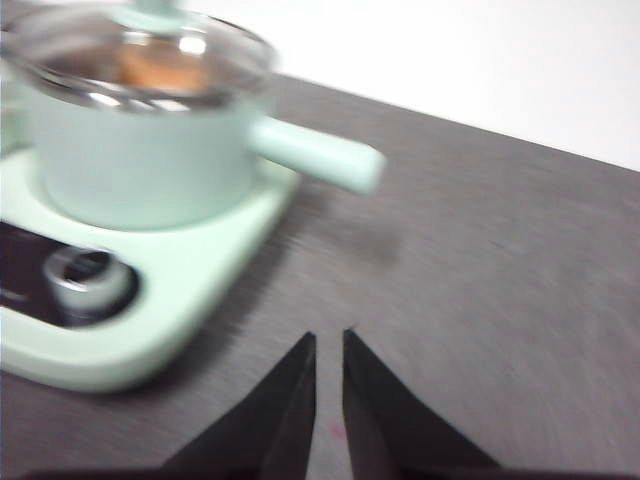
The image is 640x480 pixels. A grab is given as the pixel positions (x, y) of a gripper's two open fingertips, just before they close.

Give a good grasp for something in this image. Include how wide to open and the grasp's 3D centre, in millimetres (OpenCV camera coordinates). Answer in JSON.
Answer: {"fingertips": [[26, 269], [151, 306]], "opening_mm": 69, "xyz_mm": [-124, 26, 234]}

